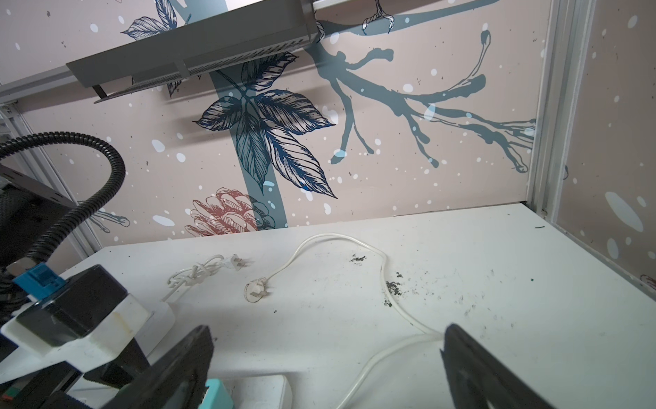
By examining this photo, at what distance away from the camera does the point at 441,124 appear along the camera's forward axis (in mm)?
484

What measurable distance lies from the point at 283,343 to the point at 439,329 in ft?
0.633

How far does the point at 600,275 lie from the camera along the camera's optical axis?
29.9cm

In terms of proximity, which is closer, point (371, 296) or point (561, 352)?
point (561, 352)

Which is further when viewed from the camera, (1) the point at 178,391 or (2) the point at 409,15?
(2) the point at 409,15

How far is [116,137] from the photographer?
1.950 ft

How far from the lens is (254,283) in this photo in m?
0.376

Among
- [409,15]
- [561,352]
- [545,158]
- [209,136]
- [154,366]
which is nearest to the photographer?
[154,366]

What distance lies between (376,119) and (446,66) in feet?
0.507

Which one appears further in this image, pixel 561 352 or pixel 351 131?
pixel 351 131

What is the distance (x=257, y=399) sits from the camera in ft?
0.719

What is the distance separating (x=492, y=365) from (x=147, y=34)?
2.370 feet

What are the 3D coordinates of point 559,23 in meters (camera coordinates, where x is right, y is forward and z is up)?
(0.378, 0.379, 0.277)

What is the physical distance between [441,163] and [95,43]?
80.5cm

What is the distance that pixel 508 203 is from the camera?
0.520 meters

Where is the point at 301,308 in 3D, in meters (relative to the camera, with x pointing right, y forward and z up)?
(-0.040, 0.350, -0.145)

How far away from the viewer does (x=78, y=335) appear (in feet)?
0.415

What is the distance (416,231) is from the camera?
0.464 meters

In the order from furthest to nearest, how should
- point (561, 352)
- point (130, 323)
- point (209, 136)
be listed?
point (209, 136) > point (561, 352) > point (130, 323)

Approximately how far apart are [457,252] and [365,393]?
0.837 feet

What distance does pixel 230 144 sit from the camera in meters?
0.567

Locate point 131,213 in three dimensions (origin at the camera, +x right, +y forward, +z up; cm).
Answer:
(-57.0, 67.6, -2.4)

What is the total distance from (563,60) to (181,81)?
0.740 meters
